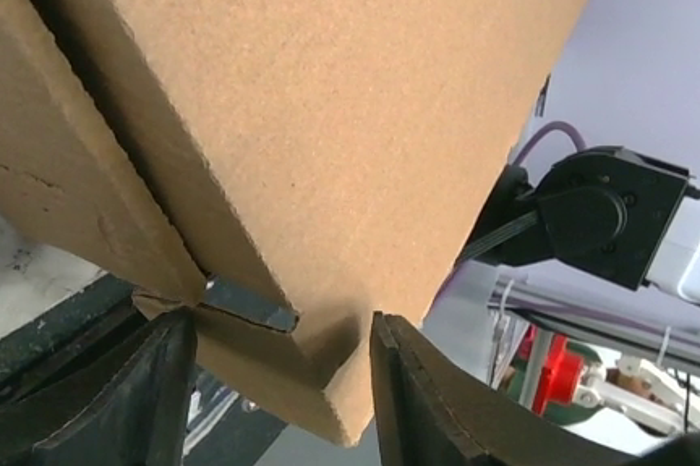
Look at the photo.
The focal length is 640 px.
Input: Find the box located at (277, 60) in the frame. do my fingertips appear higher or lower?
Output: lower
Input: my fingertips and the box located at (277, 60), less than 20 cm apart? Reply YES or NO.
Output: YES
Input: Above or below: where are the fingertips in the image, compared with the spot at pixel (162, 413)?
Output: above
